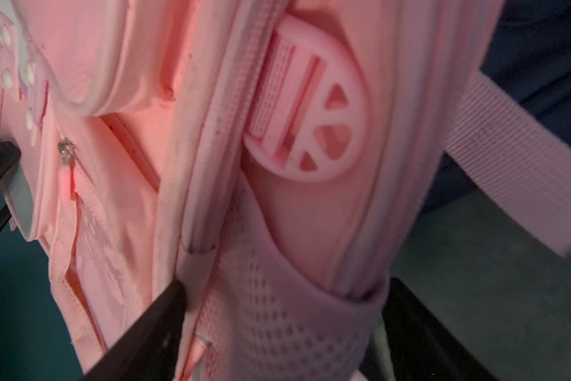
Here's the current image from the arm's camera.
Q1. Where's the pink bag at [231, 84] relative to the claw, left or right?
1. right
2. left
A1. 2

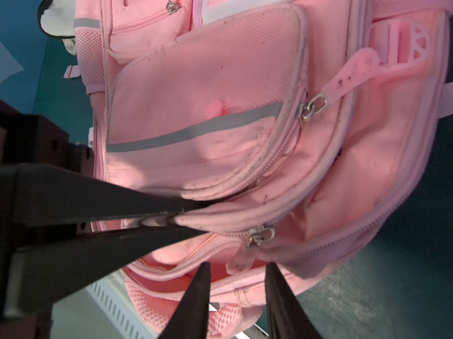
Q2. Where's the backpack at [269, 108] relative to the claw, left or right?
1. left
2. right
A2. 2

